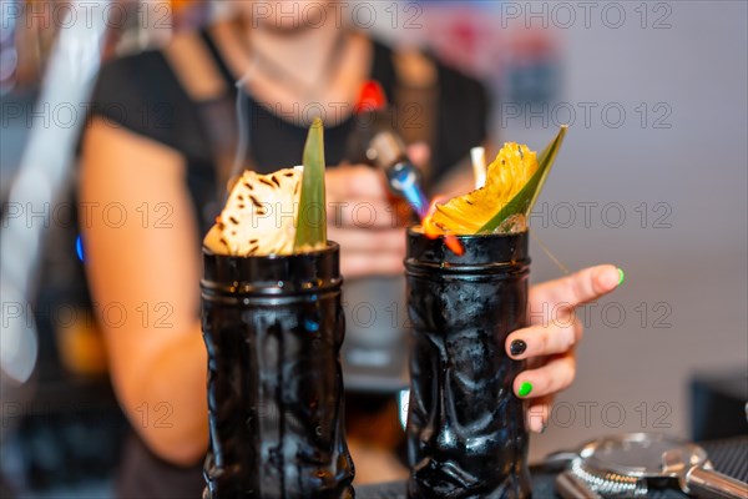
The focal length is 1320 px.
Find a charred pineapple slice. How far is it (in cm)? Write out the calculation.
Location: (258, 215)
Edge pixels: (220, 253), (302, 172)
Apparent size = √((302 - 220)² + (253 - 172)²) = 115 px
Actual size ≈ 6.2 cm
Depth = focal length · actual size / apparent size = 1320 · 6.2 / 115 = 71.2 cm
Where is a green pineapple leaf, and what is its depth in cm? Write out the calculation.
Location: (312, 193)
Edge pixels: (309, 250), (317, 119)
Apparent size = √((317 - 309)² + (250 - 119)²) = 131 px
Actual size ≈ 7.0 cm
Depth = focal length · actual size / apparent size = 1320 · 7.0 / 131 = 70.5 cm
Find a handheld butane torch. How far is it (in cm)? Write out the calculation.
Location: (387, 149)
Edge pixels: (362, 87), (421, 218)
Apparent size = √((421 - 362)² + (218 - 87)²) = 144 px
Actual size ≈ 10.5 cm
Depth = focal length · actual size / apparent size = 1320 · 10.5 / 144 = 96.2 cm
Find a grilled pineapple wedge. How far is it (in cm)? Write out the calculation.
Location: (490, 193)
Edge pixels: (444, 231), (534, 152)
Apparent size = √((534 - 444)² + (231 - 152)²) = 120 px
Actual size ≈ 6.8 cm
Depth = focal length · actual size / apparent size = 1320 · 6.8 / 120 = 74.8 cm
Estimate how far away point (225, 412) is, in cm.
71.6
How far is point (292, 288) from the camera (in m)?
0.70
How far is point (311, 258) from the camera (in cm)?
70.2
